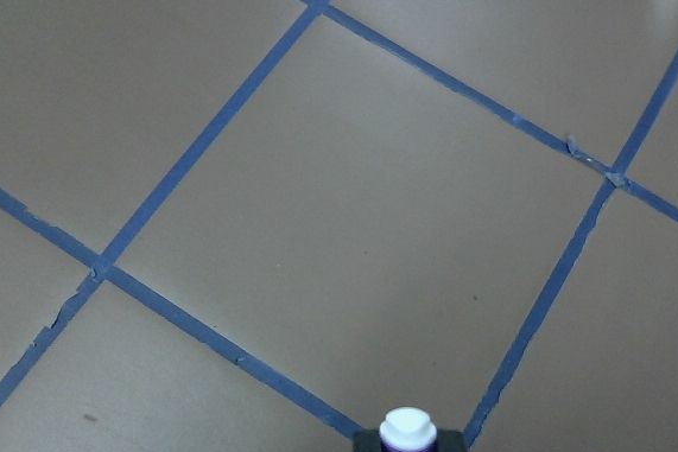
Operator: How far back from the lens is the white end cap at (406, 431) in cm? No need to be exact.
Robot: Approximately 14 cm.
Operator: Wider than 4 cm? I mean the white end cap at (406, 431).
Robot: No.
